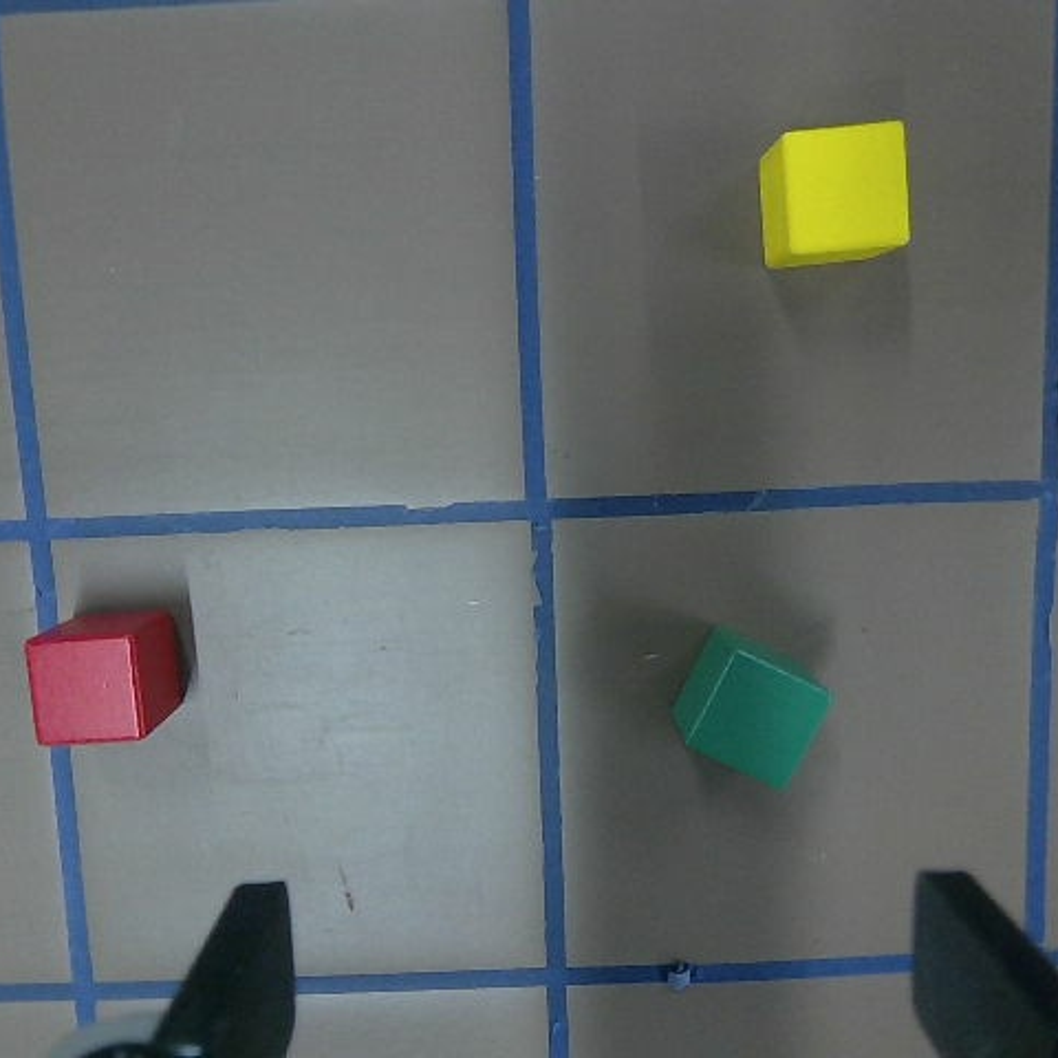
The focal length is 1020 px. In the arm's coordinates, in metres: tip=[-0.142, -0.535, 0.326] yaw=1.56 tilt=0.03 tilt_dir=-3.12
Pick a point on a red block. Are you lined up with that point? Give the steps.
Red block: at (104, 671)
Where the gripper would land: (547, 594)
Offset right in the image ~ -0.192 m
Offset up in the image ~ -0.022 m
Image right, in the arm's axes = (cos(yaw), sin(yaw)) = (cos(1.56), sin(1.56)) = (0.011, 1.000)
Image up, in the arm's axes = (-sin(yaw), cos(yaw)) = (-1.000, 0.011)
Move = offset right * image right + offset up * image up = -0.192 * (0.011, 1.000) + (-0.022) * (-1.000, 0.011) = (0.020, -0.192) m
Target = tip + move = (-0.142, -0.535) + (0.020, -0.192) = (-0.122, -0.727) m
Length of the move = sqrt(0.020**2 + (-0.192)**2) = 0.193 m
Lined up (within 0.02 m)? 0.193 >= 0.02, so no
